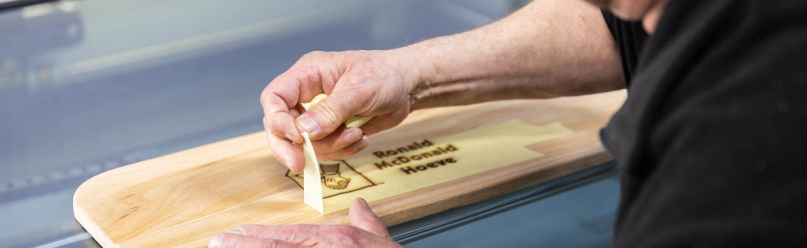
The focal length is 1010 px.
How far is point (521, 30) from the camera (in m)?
0.777
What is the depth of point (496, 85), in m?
0.784
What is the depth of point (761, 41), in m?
0.459
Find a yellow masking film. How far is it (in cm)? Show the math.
Pixel: (428, 161)
Edge pixels: (307, 192), (569, 129)
Size in the image = sqrt((569 - 307)**2 + (192 - 129)**2) = 269 px
Physical size ~ 20.0 cm
Depth = focal length * physical size / size in the image = 1010 * 20.0 / 269 = 75.1 cm
